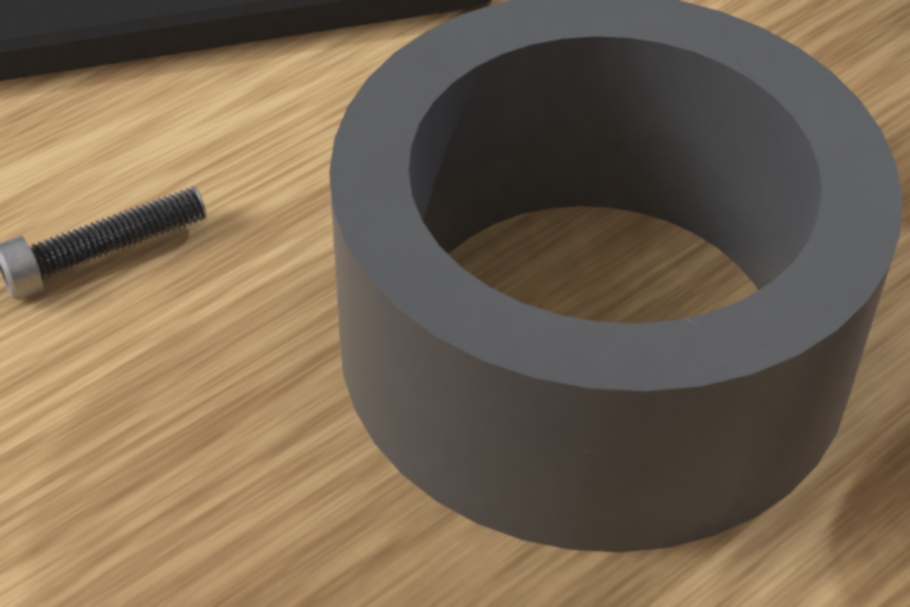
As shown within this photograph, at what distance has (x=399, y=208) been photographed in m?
0.292

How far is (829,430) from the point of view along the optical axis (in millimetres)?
308

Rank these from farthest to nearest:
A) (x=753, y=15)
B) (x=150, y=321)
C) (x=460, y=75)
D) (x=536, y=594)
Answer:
(x=753, y=15), (x=150, y=321), (x=460, y=75), (x=536, y=594)

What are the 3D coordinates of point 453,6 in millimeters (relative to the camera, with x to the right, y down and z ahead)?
(0, -74, 402)

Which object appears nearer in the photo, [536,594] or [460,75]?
[536,594]

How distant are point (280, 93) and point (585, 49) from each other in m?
0.089

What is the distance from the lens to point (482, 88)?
32.4 centimetres

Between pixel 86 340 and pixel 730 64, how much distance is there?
0.142 metres

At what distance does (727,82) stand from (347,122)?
3.01 inches

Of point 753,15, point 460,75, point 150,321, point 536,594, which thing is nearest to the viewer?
point 536,594

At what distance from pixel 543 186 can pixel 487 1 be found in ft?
0.236

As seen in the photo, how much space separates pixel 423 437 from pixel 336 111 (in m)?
0.111

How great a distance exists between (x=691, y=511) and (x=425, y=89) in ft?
0.311

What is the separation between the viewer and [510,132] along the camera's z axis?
0.338m

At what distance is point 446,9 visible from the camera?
15.85 inches

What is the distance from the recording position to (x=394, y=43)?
0.398 metres

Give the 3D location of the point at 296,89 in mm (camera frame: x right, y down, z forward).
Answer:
(-38, -51, 386)

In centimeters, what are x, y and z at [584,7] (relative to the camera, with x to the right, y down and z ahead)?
(2.6, -6.0, 33.1)

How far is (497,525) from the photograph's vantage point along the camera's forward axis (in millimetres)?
302

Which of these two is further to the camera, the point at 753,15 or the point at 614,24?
the point at 753,15

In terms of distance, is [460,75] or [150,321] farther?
[150,321]

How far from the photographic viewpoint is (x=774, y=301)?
27.8 centimetres

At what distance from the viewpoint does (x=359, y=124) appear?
30.7cm
